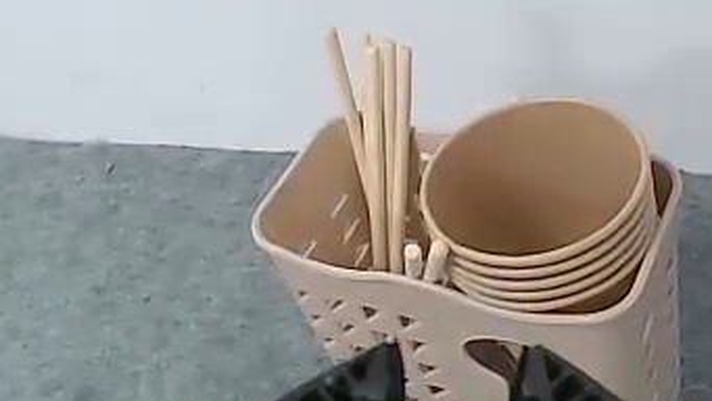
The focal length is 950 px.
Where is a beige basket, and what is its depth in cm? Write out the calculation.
Location: (310, 224)
Endpoints: (296, 295), (677, 342)
Size in the image = √((677 - 296)² + (342 - 295)²) = 384 px
True size ≈ 14.0 cm
Depth = focal length · true size / size in the image = 950 · 14.0 / 384 = 34.6 cm
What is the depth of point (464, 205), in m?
0.34
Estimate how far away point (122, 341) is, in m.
0.53
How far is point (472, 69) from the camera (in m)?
0.55
